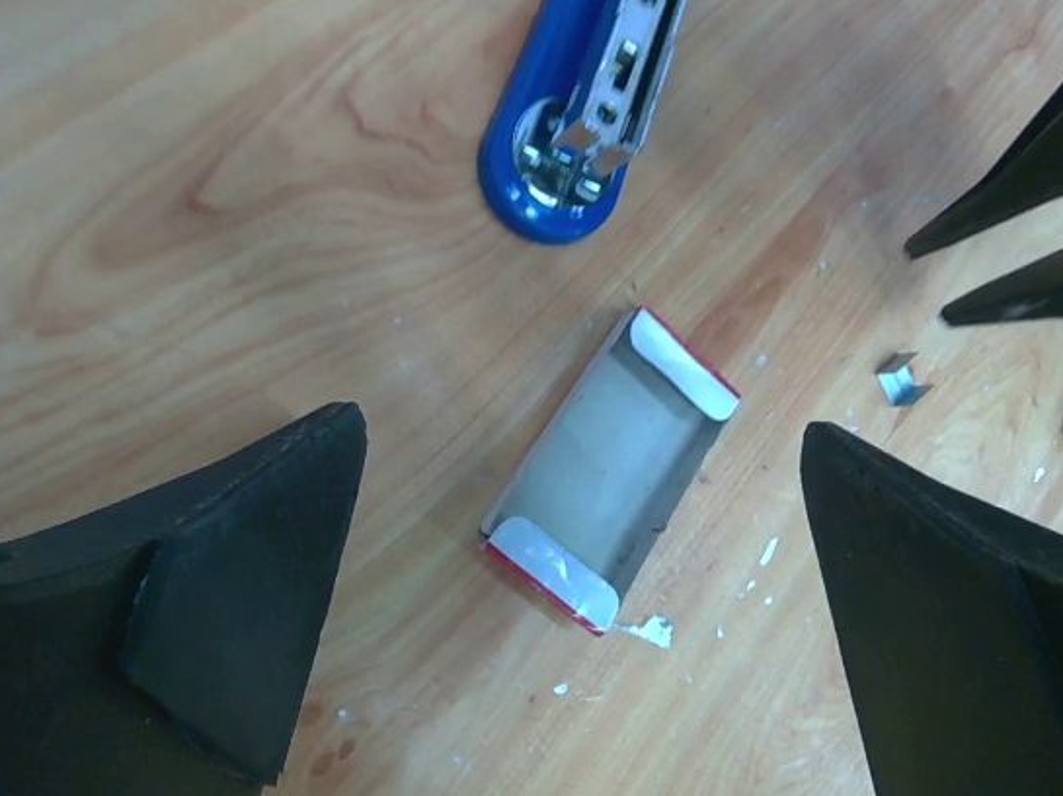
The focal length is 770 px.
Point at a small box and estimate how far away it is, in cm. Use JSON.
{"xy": [593, 494], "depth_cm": 19.3}
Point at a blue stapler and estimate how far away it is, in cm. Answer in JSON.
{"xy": [572, 121], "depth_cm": 16.8}
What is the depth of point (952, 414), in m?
0.256
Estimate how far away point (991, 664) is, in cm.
7.8
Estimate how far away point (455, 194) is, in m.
0.186
